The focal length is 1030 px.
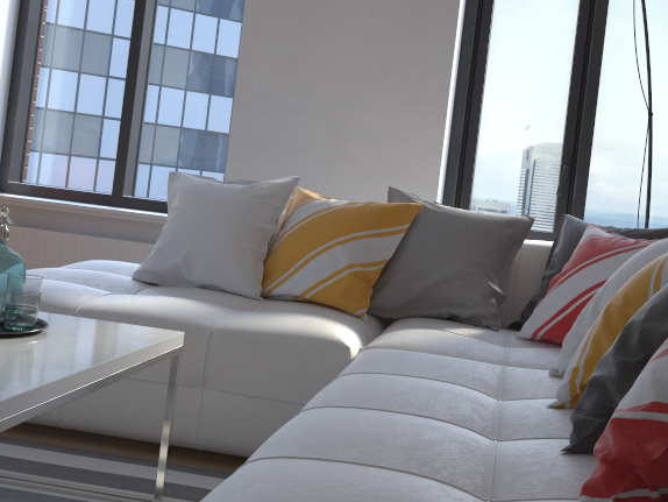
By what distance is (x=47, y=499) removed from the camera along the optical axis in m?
2.58

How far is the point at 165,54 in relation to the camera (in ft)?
17.6

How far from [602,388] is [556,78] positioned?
11.1 ft

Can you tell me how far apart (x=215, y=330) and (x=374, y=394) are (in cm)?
93

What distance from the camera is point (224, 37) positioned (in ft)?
17.4

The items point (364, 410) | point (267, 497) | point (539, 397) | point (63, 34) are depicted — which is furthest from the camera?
point (63, 34)

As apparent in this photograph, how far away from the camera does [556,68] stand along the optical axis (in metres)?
4.99

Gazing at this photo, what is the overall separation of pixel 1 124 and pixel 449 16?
2.39m

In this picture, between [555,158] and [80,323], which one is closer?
[80,323]

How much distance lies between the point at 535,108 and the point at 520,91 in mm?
115

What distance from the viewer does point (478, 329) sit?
11.1ft

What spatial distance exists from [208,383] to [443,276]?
3.04 ft

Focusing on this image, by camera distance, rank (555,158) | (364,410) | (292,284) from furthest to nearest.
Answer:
1. (555,158)
2. (292,284)
3. (364,410)

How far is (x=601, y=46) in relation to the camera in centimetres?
483

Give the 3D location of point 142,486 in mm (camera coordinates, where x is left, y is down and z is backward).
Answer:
(495, 608, -2760)

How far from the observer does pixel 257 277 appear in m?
3.58

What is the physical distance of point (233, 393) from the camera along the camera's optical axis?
9.70 feet

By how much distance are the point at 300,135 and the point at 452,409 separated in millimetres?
2821

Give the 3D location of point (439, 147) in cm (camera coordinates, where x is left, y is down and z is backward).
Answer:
(-48, -47, -465)

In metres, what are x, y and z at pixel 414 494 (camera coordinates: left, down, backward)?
(-0.11, 0.34, -1.48)

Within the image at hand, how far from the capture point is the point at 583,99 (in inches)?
195

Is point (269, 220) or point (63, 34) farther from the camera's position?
point (63, 34)

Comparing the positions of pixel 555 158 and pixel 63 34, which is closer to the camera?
pixel 555 158
